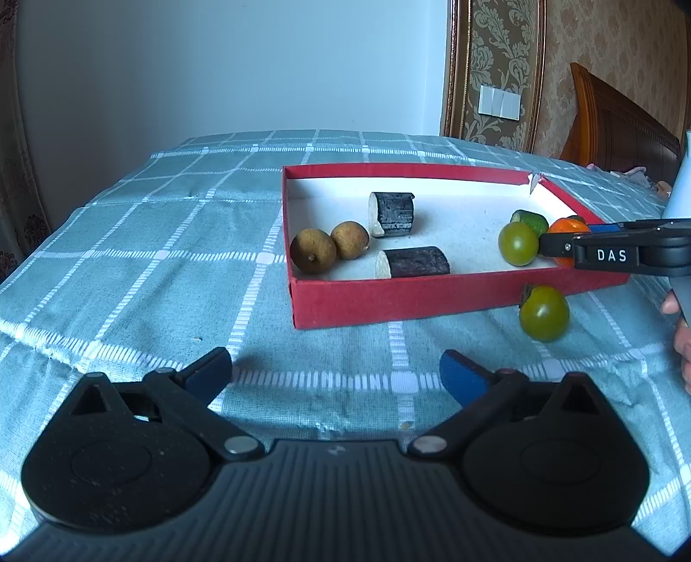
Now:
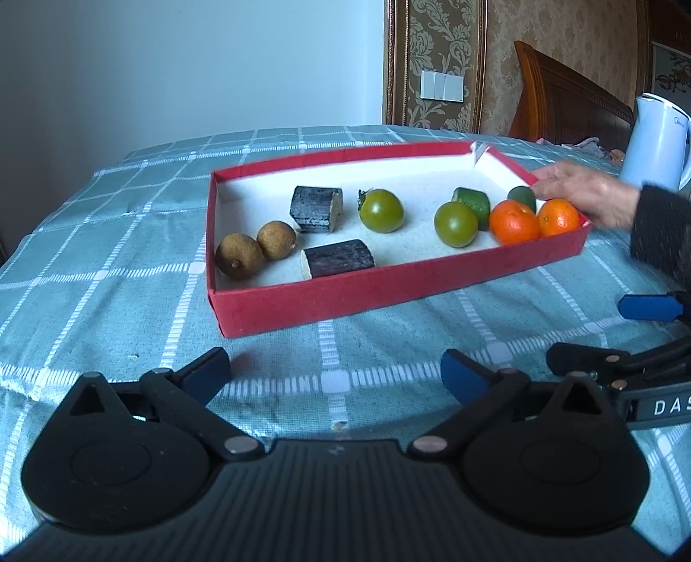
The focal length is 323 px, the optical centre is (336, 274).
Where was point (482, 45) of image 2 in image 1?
[539, 65]
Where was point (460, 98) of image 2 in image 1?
[516, 117]
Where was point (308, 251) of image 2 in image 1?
[388, 252]
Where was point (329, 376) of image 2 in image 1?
[398, 377]
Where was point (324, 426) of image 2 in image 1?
[392, 425]
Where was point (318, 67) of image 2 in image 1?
[379, 73]
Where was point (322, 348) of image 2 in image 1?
[392, 349]
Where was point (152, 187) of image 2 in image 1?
[214, 174]
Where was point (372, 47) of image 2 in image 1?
[434, 58]
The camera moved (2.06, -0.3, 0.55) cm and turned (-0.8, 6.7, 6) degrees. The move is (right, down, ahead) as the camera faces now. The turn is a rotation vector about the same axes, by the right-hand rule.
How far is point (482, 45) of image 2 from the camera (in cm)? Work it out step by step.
Same point in image 1: (539, 65)
Lens distortion: too large to triangulate
Estimated depth ≈ 76.3 cm
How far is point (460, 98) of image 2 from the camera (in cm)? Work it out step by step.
Same point in image 1: (516, 117)
Lens distortion: too large to triangulate
Estimated depth ≈ 84.4 cm
